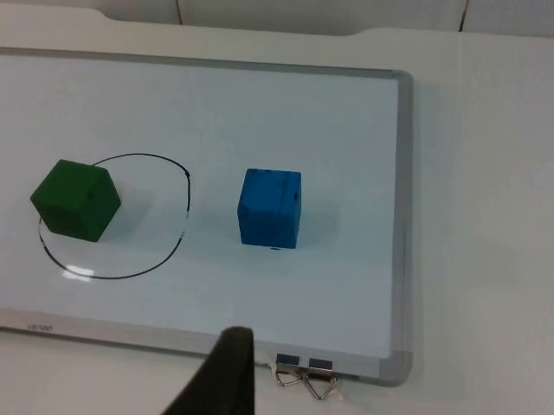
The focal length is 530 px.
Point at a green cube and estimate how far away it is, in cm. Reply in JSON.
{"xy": [75, 201], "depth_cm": 45.1}
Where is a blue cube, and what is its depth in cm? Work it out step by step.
Location: (270, 203)
Edge pixels: (266, 245), (272, 170)
Size in pixels = √((272 − 266)² + (245 − 170)²) = 75 px
True size ≈ 6.7 cm
Distance = focal length × true size / size in pixels = 530 × 6.7 / 75 = 47.3 cm
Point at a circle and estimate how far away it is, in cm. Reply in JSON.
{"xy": [143, 235], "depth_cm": 48.9}
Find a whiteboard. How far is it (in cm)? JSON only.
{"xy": [222, 120], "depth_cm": 59.3}
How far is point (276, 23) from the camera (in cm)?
77.0
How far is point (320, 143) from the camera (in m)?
0.562
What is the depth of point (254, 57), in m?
0.682
